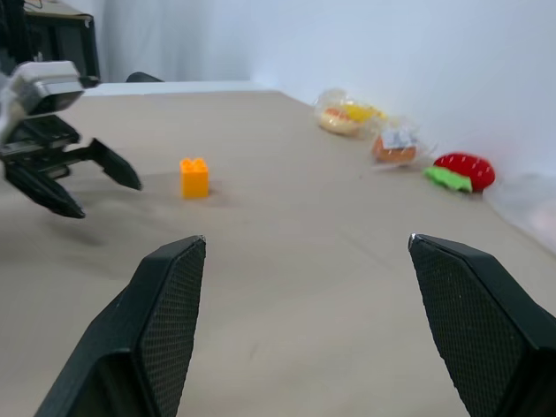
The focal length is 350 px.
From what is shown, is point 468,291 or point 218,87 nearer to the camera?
point 468,291

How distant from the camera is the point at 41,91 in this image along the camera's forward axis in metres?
0.270

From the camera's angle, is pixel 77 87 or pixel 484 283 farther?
pixel 77 87

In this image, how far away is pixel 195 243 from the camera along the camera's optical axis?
9.2 cm

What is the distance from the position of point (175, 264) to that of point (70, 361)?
2.6 cm

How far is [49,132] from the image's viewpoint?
315 millimetres

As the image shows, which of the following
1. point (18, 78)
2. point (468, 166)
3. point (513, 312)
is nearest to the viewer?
point (513, 312)

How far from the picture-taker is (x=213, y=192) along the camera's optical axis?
44.3cm

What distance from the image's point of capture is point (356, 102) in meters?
0.757

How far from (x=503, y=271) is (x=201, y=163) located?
1.284 feet

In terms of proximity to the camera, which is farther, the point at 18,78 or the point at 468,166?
the point at 468,166

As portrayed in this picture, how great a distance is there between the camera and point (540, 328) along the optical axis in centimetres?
6.0

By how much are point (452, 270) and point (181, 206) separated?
1.170 feet

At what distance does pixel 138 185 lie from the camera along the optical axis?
1.236ft

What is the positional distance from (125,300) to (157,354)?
0.038 ft

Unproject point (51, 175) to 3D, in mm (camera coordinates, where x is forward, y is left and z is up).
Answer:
(345, 227, 33)

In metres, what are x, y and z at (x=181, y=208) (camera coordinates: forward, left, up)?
(0.400, 0.110, 0.000)

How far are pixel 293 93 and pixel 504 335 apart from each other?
0.935 metres

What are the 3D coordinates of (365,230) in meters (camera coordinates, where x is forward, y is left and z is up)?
(0.412, -0.103, -0.026)

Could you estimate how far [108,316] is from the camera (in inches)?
2.43

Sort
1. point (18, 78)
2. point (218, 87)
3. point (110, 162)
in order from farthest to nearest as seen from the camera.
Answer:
1. point (218, 87)
2. point (110, 162)
3. point (18, 78)

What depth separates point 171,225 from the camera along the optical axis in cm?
36.5

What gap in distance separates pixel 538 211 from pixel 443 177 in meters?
0.141
